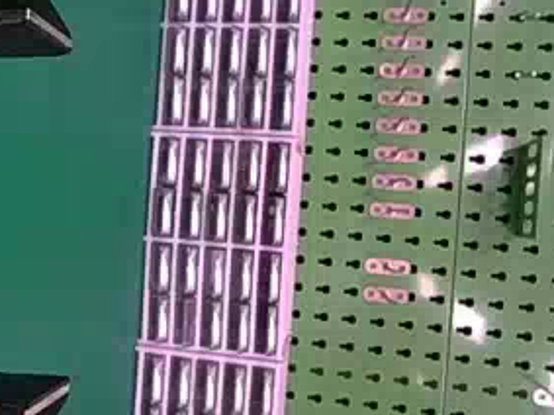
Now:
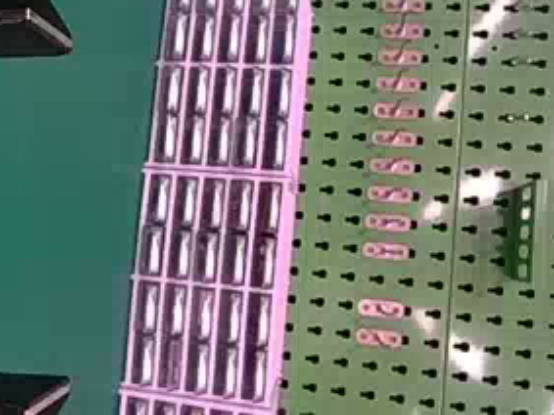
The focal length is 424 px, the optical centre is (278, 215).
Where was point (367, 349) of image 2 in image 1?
[374, 306]
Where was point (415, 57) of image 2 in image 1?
[422, 15]
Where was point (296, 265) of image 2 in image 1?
[304, 226]
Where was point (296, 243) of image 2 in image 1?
[304, 205]
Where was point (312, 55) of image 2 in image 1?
[316, 15]
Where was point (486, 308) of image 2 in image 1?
[491, 264]
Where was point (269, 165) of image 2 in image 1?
[276, 125]
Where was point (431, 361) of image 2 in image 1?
[437, 316]
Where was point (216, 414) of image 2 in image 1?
[231, 367]
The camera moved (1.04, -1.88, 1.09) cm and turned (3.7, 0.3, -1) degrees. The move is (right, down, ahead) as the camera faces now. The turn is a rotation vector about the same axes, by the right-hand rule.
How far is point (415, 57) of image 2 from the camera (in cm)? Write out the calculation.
Same point in image 1: (422, 15)
Lens distortion: small
Without the rotation = (422, 15) rotated by (-3.7, -0.3, 1) degrees = (419, 50)
Shift in y = 50 - 57 = -7 px, too small to triangulate
Depth ~ 75.5 cm
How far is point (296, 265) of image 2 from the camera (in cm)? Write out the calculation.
Same point in image 1: (304, 226)
Lens distortion: small
Without the rotation = (304, 226) rotated by (-3.7, -0.3, 1) degrees = (301, 254)
Shift in y = 254 - 265 = -11 px
Pixels from centre = 254 - 215 = 39 px
Depth = (focal length * move down - pixels from centre * move ahead) / shift = (424 * (-1.88) - 39 * 1.09) / (-11) = (-797.12 - 42.51) / (-11) = -839.63 / (-11) = 76.3 cm
